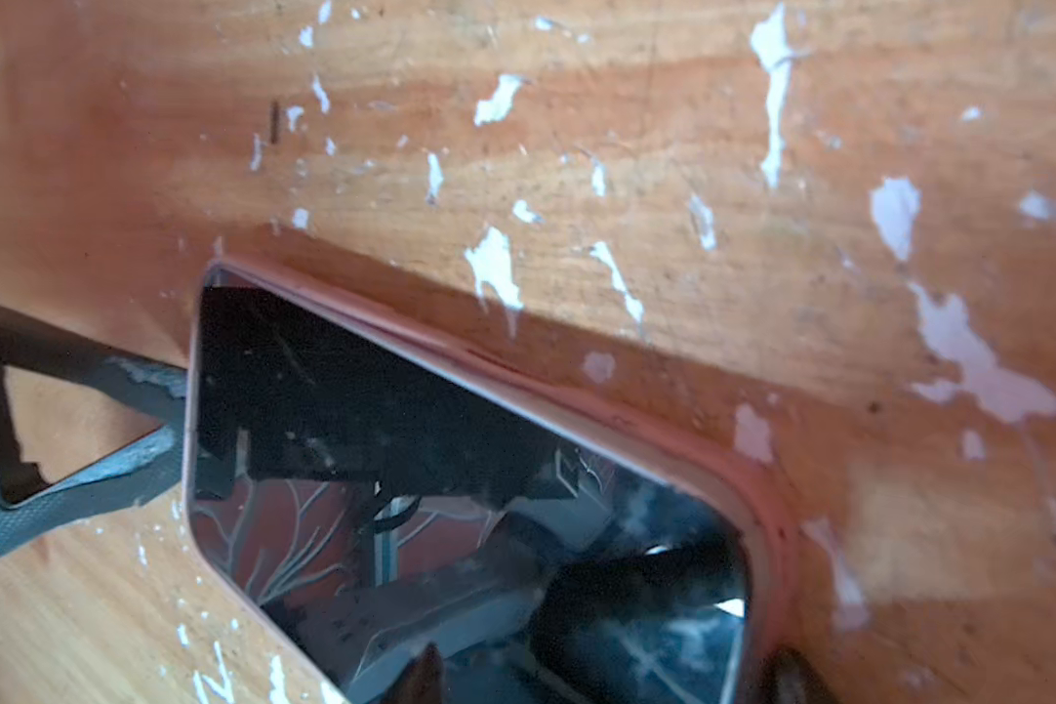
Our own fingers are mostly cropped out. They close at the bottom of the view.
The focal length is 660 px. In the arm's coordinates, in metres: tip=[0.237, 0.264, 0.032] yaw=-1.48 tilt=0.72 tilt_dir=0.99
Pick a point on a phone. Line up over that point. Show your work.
Phone: pixel (427, 498)
Where the gripper would land: (620, 665)
Gap right in the image ≈ -0.041 m
Gap up in the image ≈ 0.017 m
Image right, in the arm's axes = (cos(yaw), sin(yaw)) = (cos(-1.48), sin(-1.48)) = (0.091, -0.996)
Image up, in the arm's axes = (-sin(yaw), cos(yaw)) = (0.996, 0.091)
Move = gap right * image right + gap up * image up = -0.041 * (0.091, -0.996) + 0.017 * (0.996, 0.091) = (0.013, 0.042) m
Target = tip + move = (0.237, 0.264) + (0.013, 0.042) = (0.250, 0.306) m
Distance to move = sqrt(0.013^2 + 0.042^2) = 0.044 m
Lined up before the move (within 0.02 m)? 0.044 >= 0.02, so no
